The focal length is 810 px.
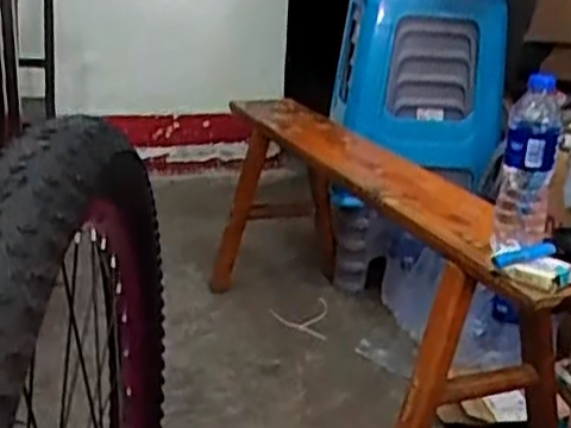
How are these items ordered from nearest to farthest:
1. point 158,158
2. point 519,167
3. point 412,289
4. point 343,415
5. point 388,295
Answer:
1. point 519,167
2. point 343,415
3. point 412,289
4. point 388,295
5. point 158,158

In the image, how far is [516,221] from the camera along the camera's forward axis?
102.2 cm

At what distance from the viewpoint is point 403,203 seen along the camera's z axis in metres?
1.253

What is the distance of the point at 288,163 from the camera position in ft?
9.661

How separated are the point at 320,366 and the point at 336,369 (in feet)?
0.120

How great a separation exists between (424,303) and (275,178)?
1.364 m

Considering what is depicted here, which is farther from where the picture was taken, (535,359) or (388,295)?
(388,295)

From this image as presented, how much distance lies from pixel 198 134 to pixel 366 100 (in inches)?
41.52

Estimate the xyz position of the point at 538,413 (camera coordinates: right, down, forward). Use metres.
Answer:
(0.399, 0.314, 1.261)

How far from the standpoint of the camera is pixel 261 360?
5.032 ft

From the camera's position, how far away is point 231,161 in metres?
2.938

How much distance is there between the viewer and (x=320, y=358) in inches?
61.17

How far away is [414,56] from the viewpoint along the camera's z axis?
189.0 centimetres

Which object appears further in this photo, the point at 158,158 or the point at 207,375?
the point at 158,158

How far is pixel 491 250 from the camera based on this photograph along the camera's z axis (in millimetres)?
1063

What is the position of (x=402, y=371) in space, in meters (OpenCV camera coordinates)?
(0.227, 0.305, 1.557)

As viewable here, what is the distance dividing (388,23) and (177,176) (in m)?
1.052

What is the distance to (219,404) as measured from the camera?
57.10 inches

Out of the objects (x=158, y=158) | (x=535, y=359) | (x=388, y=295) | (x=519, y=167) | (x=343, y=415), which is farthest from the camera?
(x=158, y=158)

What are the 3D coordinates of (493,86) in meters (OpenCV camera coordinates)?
(0.480, -0.296, 1.853)

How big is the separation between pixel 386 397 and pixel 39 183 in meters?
1.219

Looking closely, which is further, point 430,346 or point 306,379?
point 306,379

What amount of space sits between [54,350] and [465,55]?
1.182m
